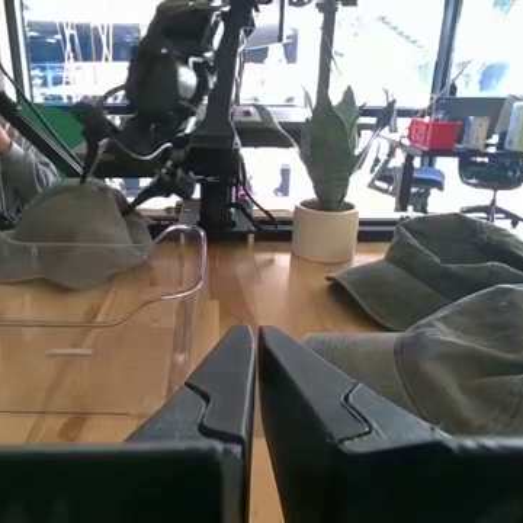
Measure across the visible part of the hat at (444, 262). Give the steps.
Physical size ≈ 21.9 cm
Endpoints: (348, 292), (519, 239)
Size in pixels = √((519 - 348)² + (292 - 239)²) = 179 px
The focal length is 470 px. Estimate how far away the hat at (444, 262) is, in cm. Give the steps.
Distance = focal length × physical size / size in pixels = 470 × 21.9 / 179 = 57.5 cm
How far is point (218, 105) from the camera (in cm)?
68.7
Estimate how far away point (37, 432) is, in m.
0.343
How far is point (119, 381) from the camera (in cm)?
35.2
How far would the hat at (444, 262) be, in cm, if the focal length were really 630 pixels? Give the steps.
Distance = focal length × physical size / size in pixels = 630 × 21.9 / 179 = 77.1 cm
